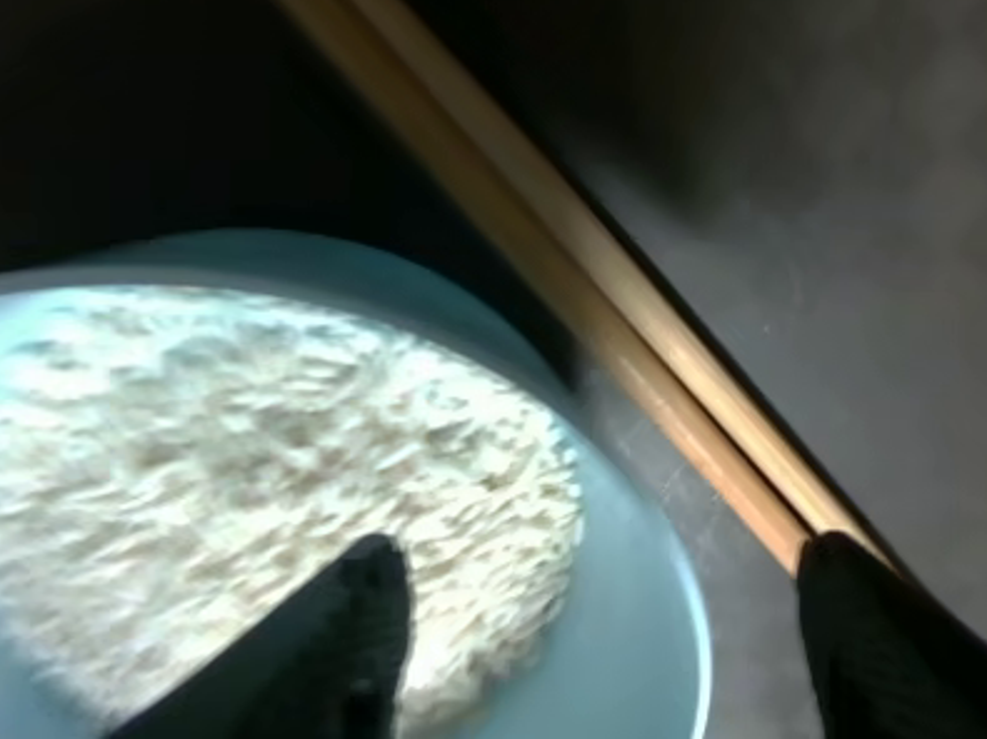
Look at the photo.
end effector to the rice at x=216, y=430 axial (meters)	0.027
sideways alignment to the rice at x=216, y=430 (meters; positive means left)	0.055
